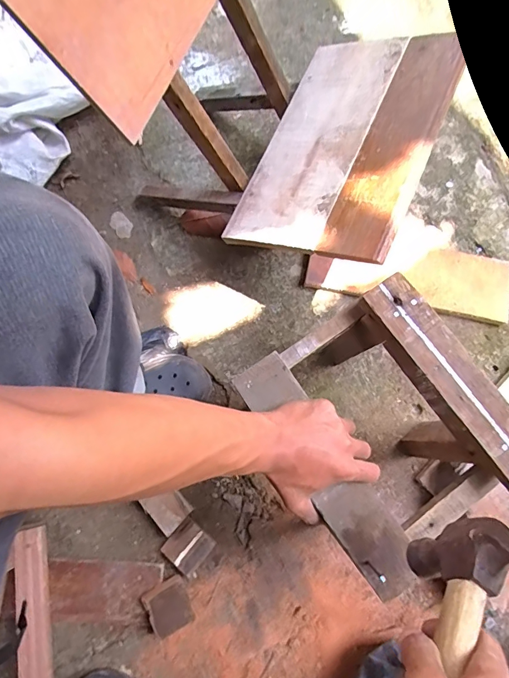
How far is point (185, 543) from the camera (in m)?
0.629
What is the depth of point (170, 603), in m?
0.591
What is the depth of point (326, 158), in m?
0.577
